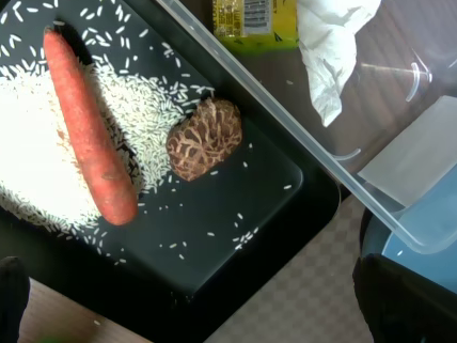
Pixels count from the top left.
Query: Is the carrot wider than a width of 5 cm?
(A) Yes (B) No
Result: B
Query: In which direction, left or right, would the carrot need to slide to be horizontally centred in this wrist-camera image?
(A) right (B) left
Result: A
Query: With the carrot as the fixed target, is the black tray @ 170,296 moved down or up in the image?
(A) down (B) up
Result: B
